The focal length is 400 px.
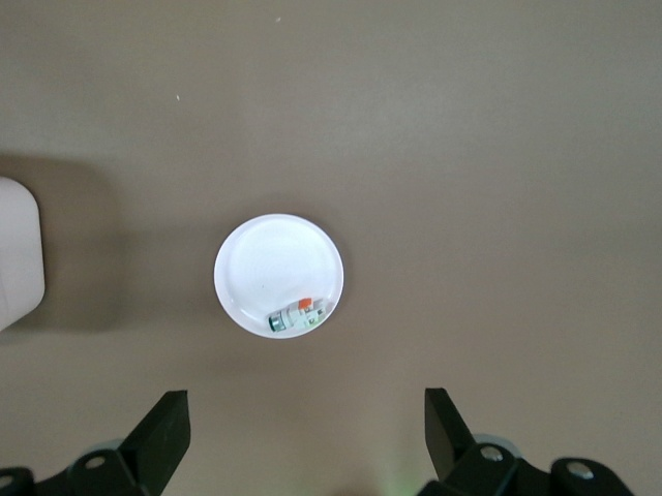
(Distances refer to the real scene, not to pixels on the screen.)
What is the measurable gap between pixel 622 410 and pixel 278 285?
60.4 centimetres

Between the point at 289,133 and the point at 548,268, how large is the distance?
17.03 inches

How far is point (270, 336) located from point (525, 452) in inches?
18.78

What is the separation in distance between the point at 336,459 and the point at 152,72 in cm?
64.7

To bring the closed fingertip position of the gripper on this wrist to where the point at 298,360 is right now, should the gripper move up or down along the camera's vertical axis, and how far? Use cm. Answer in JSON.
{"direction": "down", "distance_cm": 11.2}

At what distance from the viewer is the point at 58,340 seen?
1.972ft

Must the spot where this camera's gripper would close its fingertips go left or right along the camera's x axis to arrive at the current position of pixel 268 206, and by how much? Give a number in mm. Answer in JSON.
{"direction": "left", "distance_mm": 81}

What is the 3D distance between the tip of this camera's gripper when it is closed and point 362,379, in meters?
0.493

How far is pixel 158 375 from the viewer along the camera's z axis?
24.34 inches

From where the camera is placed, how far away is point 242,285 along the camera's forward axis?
588 millimetres

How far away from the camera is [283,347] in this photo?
0.615 metres

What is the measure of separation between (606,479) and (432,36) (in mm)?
555

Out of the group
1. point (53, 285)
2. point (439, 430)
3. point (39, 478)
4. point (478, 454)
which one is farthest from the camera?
point (39, 478)

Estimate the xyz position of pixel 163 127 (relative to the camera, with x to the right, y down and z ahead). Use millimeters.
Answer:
(-230, -166, 541)

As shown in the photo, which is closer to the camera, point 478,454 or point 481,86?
point 478,454

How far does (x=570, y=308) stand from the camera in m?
0.617

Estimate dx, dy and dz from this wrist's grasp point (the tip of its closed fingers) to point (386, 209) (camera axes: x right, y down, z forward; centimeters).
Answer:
(8.7, -11.8, 41.1)

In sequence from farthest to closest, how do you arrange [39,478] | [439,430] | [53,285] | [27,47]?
[39,478]
[53,285]
[27,47]
[439,430]

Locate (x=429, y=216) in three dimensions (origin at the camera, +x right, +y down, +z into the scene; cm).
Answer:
(14.0, -4.8, 57.9)

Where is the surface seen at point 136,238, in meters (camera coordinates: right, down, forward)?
(-0.283, -0.017, 0.572)

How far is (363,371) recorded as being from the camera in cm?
62.8

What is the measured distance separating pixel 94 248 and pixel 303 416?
0.408 meters

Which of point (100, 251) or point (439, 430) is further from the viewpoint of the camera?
point (100, 251)

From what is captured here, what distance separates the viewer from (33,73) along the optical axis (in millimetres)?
522

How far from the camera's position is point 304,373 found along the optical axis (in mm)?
626

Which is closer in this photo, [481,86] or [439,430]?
[439,430]

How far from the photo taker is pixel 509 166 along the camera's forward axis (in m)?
0.567
